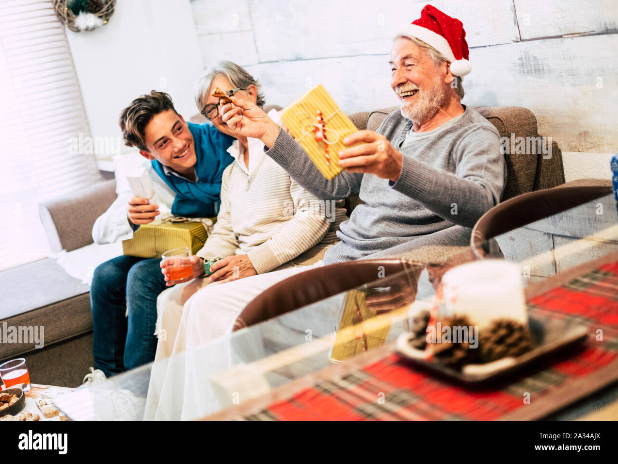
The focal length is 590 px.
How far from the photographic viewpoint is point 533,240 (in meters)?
1.08

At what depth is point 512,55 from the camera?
6.64 feet

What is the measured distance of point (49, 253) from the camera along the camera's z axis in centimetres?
393

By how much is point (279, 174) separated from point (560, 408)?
5.64 ft

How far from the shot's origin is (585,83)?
1.82 metres

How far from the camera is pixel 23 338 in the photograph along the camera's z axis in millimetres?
2594

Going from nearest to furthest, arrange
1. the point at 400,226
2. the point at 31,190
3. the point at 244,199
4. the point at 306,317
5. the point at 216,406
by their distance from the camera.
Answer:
the point at 216,406
the point at 306,317
the point at 400,226
the point at 244,199
the point at 31,190

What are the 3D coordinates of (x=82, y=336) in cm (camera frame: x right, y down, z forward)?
(-107, 49, 277)

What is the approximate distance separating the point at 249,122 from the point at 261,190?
1.46 ft

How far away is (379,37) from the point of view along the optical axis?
8.44 ft

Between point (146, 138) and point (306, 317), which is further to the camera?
point (146, 138)

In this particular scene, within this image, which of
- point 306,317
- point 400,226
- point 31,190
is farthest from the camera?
point 31,190

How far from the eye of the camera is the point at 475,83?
2197mm

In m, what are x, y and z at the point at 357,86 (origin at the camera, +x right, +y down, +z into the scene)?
(0.23, -0.69, 2.78)

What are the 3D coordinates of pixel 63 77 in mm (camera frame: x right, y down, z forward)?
(-1620, -1016, 3880)

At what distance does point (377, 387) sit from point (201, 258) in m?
1.67

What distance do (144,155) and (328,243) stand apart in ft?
3.07

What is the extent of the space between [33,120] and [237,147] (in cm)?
206

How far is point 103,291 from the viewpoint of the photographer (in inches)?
103

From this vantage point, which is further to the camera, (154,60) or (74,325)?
(154,60)

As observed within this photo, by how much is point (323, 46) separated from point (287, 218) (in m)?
1.07

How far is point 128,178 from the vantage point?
2.37 meters
